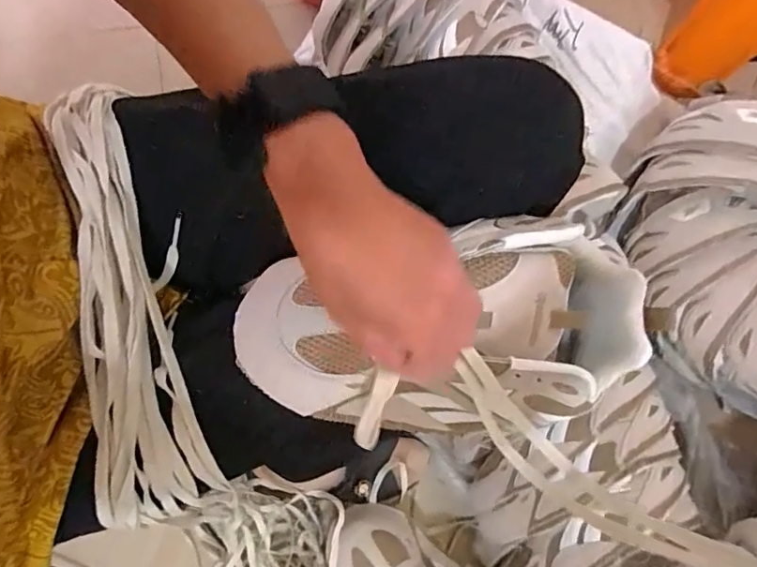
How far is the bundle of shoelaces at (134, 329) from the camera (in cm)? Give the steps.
Edges: (108, 86), (163, 520)
Physical size ~ 30.9 cm
Apparent size = sqrt((163 - 108)**2 + (520 - 86)**2) = 437 px
Focal length ~ 540 px
Depth = focal length * physical size / apparent size = 540 * 30.9 / 437 = 38.2 cm
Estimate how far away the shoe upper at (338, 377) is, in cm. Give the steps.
Edges: (232, 343), (643, 314)
Physical size ~ 25.5 cm
Apparent size = sqrt((643 - 232)**2 + (343 - 314)**2) = 412 px
Depth = focal length * physical size / apparent size = 540 * 25.5 / 412 = 33.4 cm
